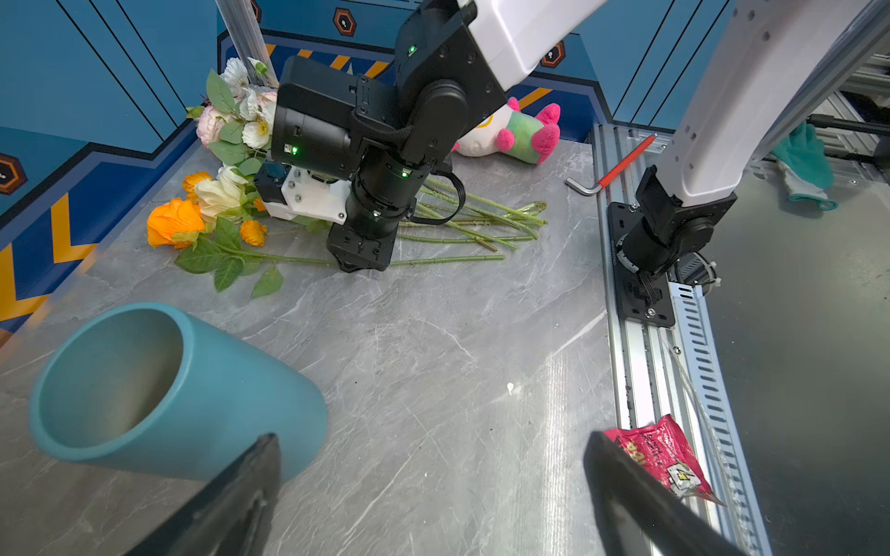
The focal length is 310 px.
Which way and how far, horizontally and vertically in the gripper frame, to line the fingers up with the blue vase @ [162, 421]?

12.5 centimeters left, 3.6 centimeters down

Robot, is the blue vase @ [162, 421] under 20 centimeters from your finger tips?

yes

